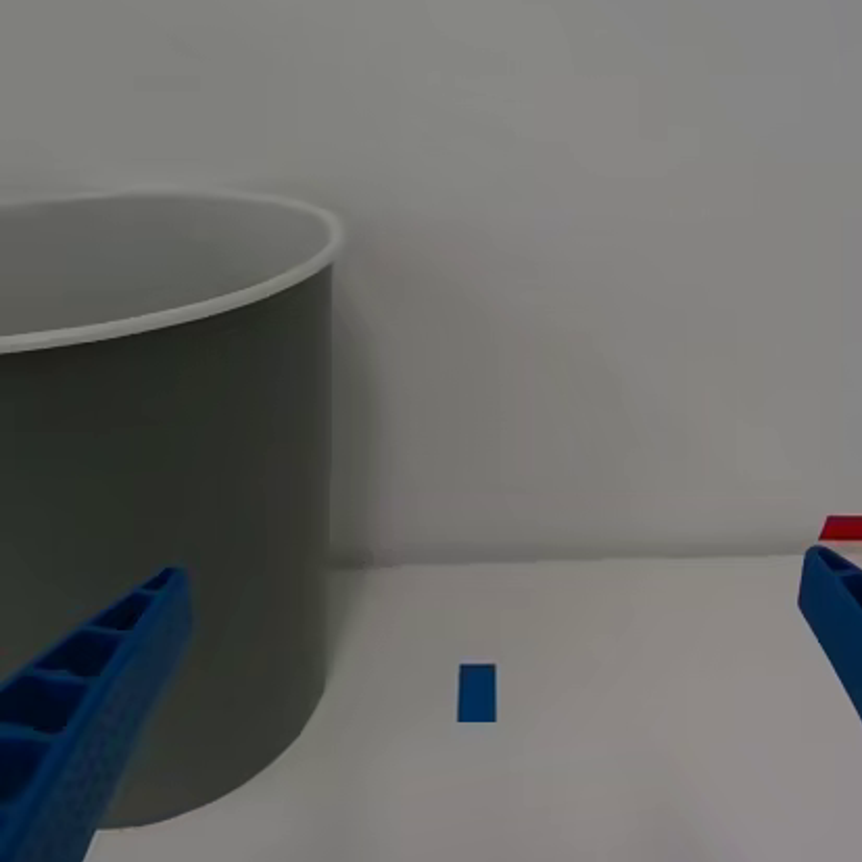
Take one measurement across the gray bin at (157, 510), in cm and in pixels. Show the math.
True size ~ 28.6 cm
Edges: (171, 193), (171, 817)
Size in the image = 817 - 193 = 624 px
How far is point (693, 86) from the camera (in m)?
0.40
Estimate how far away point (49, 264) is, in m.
0.40
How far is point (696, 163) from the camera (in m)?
0.42
